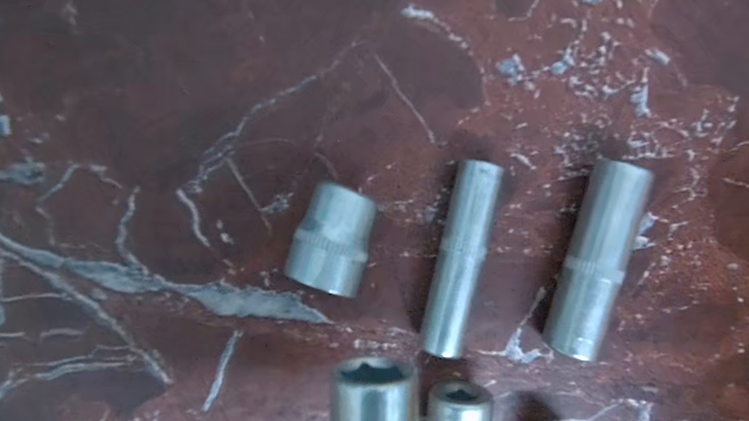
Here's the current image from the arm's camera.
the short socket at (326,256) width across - 0.7 inches
